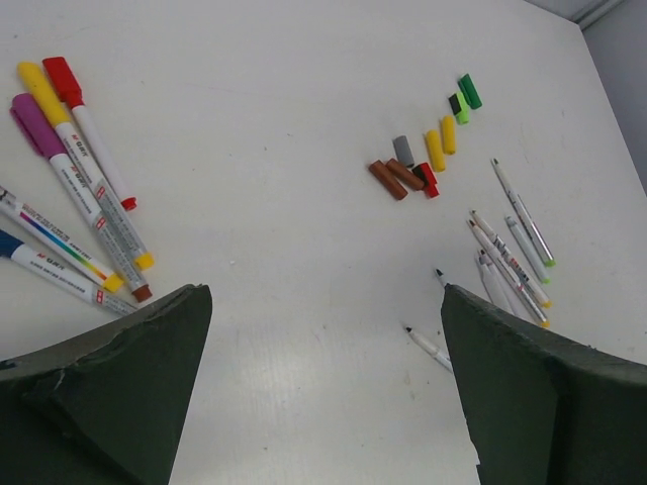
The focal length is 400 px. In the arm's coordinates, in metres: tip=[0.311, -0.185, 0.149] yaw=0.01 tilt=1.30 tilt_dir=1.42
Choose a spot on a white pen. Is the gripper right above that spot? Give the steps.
White pen: at (531, 227)
Where the gripper would land: (226, 340)
Error right in the picture ≈ 0.321 m
Error up in the picture ≈ 0.145 m
Picture right, in the arm's axes = (cos(yaw), sin(yaw)) = (cos(0.01), sin(0.01)) = (1.000, 0.010)
Picture up, in the arm's axes = (-sin(yaw), cos(yaw)) = (-0.010, 1.000)
Move = error right · picture right + error up · picture up = 0.321 · (1.000, 0.010) + 0.145 · (-0.010, 1.000) = (0.320, 0.148) m
New position = tip + move = (0.311, -0.185) + (0.320, 0.148) = (0.631, -0.037) m
Length of the move = √(0.320² + 0.148²) = 0.353 m
Lined up (within 0.02 m)? 0.353 ≥ 0.02, so no
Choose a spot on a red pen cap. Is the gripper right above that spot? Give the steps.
Red pen cap: at (66, 86)
Where the gripper would land: (226, 340)
Error right in the picture ≈ -0.120 m
Error up in the picture ≈ 0.141 m
Picture right, in the arm's axes = (cos(yaw), sin(yaw)) = (cos(0.01), sin(0.01)) = (1.000, 0.010)
Picture up, in the arm's axes = (-sin(yaw), cos(yaw)) = (-0.010, 1.000)
Move = error right · picture right + error up · picture up = -0.120 · (1.000, 0.010) + 0.141 · (-0.010, 1.000) = (-0.121, 0.140) m
New position = tip + move = (0.311, -0.185) + (-0.121, 0.140) = (0.190, -0.045) m
Length of the move = √((-0.121)² + 0.140²) = 0.185 m
Lined up (within 0.02 m)? 0.185 ≥ 0.02, so no
